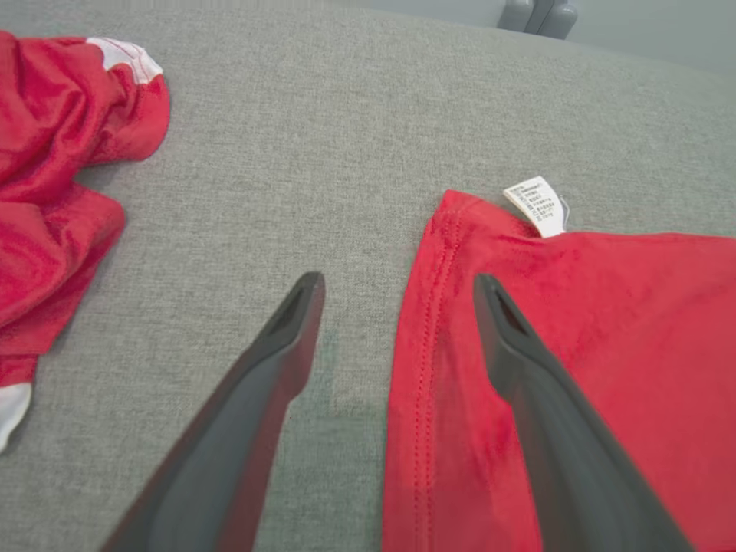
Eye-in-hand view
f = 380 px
Q1. What's the depth of the spot at column 573, row 429 in this frame? Round it. Answer in a sentence.
A1. The z-distance from the camera to the spot at column 573, row 429 is 6 cm.

Q2. What's the depth of the spot at column 438, row 270 in this frame? Round it. Answer in a sentence.
A2. The z-distance from the camera to the spot at column 438, row 270 is 17 cm.

Q3. What's the depth of the spot at column 523, row 221 in this frame? Round it. Answer in a sentence.
A3. The z-distance from the camera to the spot at column 523, row 221 is 18 cm.

Q4. What's the depth of the spot at column 17, row 77 in this frame? Round it. Answer in a sentence.
A4. The z-distance from the camera to the spot at column 17, row 77 is 16 cm.

Q5. What's the depth of the spot at column 703, row 338 in this frame? Round it. Answer in a sentence.
A5. The z-distance from the camera to the spot at column 703, row 338 is 17 cm.

Q6. What's the depth of the spot at column 730, row 284 in this frame? Round it. Answer in a sentence.
A6. The z-distance from the camera to the spot at column 730, row 284 is 18 cm.

Q7. Please tell me the depth of the spot at column 14, row 182 as seen from the camera. Round it. Answer in a sentence.
A7. The depth at the spot at column 14, row 182 is 15 cm.

Q8. Find the real distance, not the image one, between the spot at column 523, row 221 and the spot at column 730, row 284. Round it. Answer in a sentence.
A8. Going straight from the spot at column 523, row 221 to the spot at column 730, row 284 covers 12 cm.

